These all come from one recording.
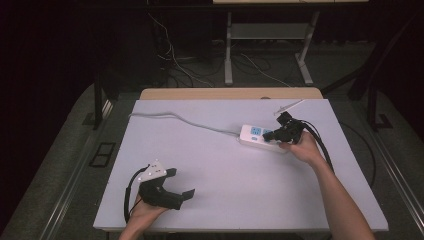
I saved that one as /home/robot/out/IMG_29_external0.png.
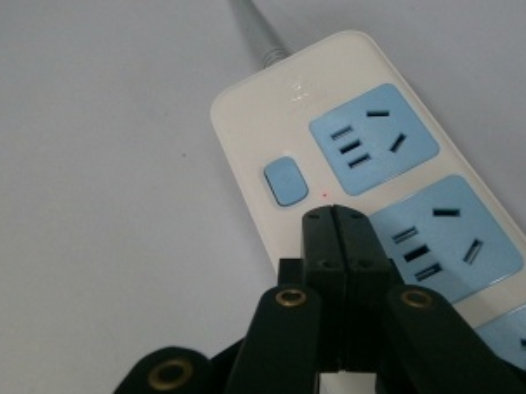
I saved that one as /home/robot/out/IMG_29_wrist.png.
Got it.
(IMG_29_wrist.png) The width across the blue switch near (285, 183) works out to 1.1 centimetres.
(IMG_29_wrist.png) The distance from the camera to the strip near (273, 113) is 14.0 centimetres.
